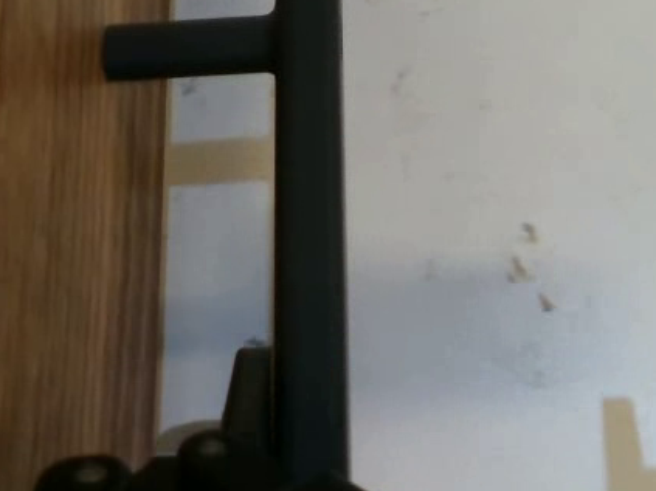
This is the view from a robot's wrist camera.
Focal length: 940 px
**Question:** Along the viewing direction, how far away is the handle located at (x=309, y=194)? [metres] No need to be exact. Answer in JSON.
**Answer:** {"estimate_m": 0.19}

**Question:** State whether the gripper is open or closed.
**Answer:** It isn't clear from this view whether the gripper is open or closed.

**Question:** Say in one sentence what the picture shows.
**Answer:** The picture shows a close view of a black bar handle on a wood-grain panel, beside a pale surface with tan strips and marks.

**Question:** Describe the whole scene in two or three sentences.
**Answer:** A black bar handle is attached to a brown wood-grain panel on the left. Next to it is a pale white or grey surface with tan tape-like strips and a few small tan marks. Dark parts, probably of the gripper, show at the bottom left near the handle.

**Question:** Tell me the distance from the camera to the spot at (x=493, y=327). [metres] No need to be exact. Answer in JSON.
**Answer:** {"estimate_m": 0.26}

